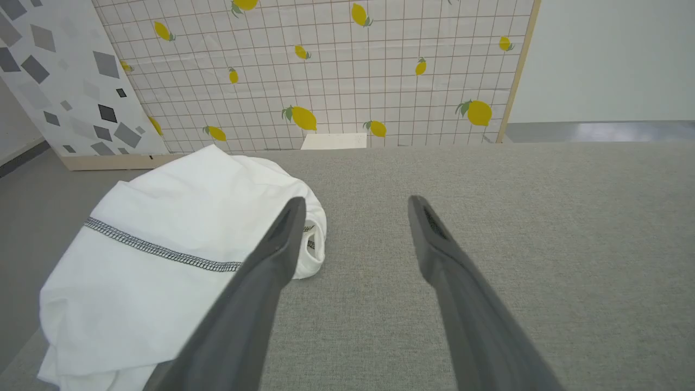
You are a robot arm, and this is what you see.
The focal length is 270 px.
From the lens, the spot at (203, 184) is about 25.6 centimeters away.
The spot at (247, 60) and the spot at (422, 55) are 54.3 centimeters apart.
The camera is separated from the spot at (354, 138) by 94.7 centimeters.
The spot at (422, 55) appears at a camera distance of 79.7 centimeters.
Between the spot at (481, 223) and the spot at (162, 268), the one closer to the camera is the spot at (162, 268).
